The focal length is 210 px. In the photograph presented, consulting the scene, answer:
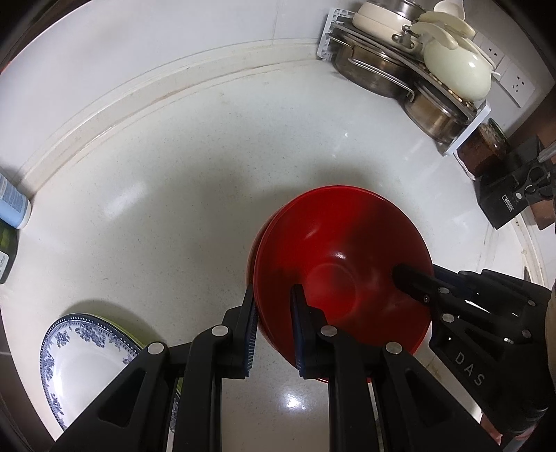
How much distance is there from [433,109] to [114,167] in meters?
0.569

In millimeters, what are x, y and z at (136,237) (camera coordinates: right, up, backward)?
(-148, -2, -194)

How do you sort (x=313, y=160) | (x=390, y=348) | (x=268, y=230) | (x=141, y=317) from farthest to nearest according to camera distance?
1. (x=313, y=160)
2. (x=141, y=317)
3. (x=268, y=230)
4. (x=390, y=348)

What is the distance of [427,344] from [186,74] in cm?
54.1

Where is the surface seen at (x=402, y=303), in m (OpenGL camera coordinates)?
(0.092, -0.049, -0.128)

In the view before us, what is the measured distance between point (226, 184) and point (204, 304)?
0.129 meters

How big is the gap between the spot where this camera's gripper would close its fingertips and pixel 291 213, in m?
0.049

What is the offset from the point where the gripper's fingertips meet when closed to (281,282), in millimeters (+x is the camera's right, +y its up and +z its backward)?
(5, 4, -8)

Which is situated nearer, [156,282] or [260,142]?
[156,282]

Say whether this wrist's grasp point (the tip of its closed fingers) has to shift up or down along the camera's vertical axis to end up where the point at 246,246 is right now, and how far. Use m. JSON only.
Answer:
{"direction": "up", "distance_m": 0.024}

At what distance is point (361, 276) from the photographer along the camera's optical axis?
0.161 meters

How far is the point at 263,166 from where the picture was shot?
24.4 cm

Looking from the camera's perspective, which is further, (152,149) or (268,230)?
(152,149)

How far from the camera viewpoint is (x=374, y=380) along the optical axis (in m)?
0.060

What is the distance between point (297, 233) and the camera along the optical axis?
0.144 meters

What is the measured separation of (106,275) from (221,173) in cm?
17.6

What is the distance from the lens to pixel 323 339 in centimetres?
7.1

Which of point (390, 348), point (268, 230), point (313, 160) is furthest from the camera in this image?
point (313, 160)

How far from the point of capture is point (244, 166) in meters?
0.240

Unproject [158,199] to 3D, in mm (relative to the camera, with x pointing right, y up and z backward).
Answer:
(-131, 41, -213)

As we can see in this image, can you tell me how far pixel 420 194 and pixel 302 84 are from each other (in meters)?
0.291

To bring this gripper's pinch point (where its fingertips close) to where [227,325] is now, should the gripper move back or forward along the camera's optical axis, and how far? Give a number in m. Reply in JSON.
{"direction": "back", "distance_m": 0.045}

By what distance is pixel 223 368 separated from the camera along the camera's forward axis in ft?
0.212

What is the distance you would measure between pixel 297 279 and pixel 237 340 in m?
0.085

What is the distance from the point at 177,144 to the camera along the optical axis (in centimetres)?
24.4

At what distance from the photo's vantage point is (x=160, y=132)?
250 millimetres

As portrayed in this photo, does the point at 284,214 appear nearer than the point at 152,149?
Yes
